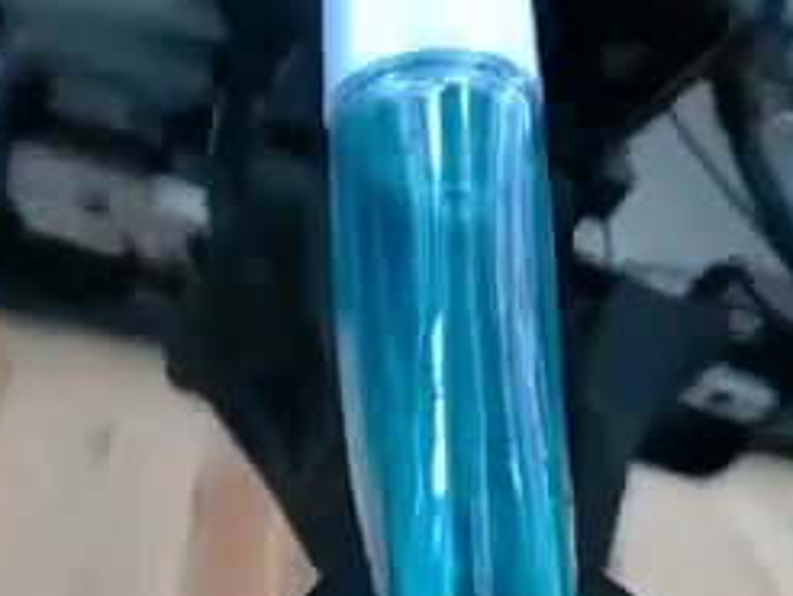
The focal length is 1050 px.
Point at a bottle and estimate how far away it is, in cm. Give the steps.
Position in the image: (436, 120)
Edges: (338, 370), (560, 355)
Size in the image = √((560 - 338)² + (370 - 355)²) = 223 px
Real size ≈ 2.1 cm
Depth = focal length × real size / size in the image = 1050 × 2.1 / 223 = 9.9 cm
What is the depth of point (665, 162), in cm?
399.9
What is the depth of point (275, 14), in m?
0.186
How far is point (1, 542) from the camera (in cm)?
44.7
